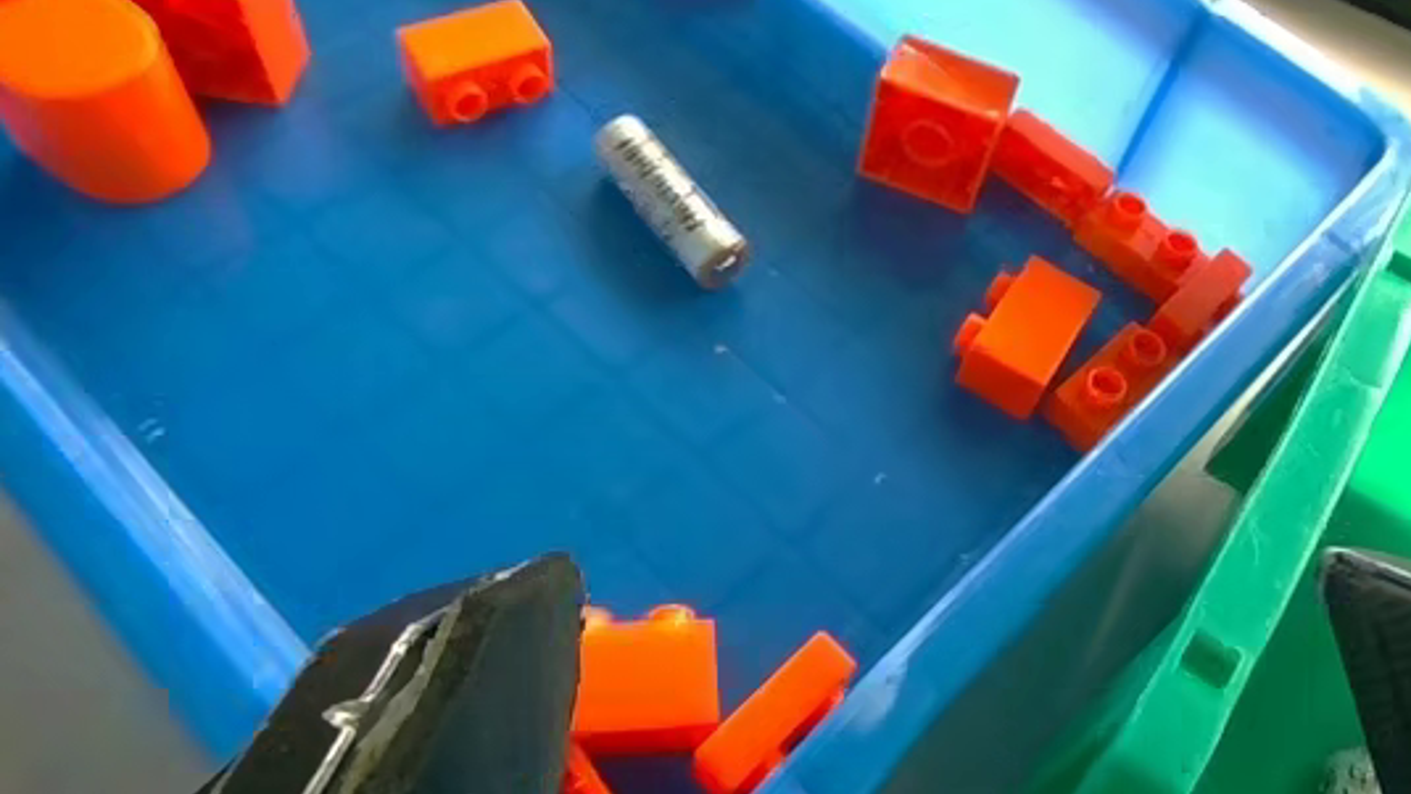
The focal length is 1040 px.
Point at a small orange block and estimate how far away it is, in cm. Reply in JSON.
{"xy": [781, 713], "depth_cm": 17.9}
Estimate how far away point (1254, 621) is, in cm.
14.3
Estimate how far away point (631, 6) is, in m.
0.277
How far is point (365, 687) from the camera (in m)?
0.068
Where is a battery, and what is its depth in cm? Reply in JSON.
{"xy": [652, 180], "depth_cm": 23.7}
